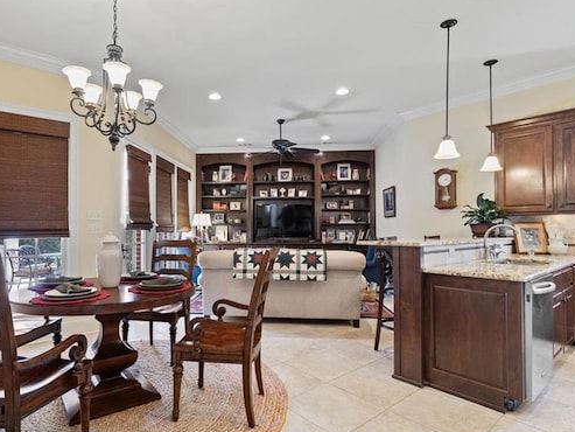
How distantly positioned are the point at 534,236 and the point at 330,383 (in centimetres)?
300

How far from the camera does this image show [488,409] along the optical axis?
2.24 metres

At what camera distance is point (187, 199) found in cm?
676

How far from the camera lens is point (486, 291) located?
231cm

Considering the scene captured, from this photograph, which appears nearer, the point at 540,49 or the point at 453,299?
the point at 453,299

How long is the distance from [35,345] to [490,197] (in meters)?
5.35

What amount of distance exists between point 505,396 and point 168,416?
208 cm

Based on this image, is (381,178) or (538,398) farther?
(381,178)

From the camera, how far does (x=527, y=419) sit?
7.05ft

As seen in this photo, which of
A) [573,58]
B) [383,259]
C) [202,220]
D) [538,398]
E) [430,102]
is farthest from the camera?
[202,220]

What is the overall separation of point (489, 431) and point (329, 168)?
6.16 meters

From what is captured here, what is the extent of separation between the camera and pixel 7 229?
9.78 ft

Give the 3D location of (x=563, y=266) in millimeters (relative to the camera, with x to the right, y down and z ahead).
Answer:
(2220, 417, 2979)

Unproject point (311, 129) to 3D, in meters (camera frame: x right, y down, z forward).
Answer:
(0.41, -1.54, 6.13)

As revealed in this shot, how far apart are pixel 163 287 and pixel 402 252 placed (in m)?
1.76

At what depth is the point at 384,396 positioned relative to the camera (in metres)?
2.37

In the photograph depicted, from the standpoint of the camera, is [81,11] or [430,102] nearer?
[81,11]

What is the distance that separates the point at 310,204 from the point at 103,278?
5.68m

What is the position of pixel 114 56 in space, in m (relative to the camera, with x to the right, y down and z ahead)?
(-1.23, -1.13, 2.31)

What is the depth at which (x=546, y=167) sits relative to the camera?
3933mm

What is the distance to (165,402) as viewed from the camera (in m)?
2.13

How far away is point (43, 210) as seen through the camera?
3.20 m

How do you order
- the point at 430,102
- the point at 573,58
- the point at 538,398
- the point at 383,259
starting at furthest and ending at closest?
1. the point at 430,102
2. the point at 573,58
3. the point at 383,259
4. the point at 538,398
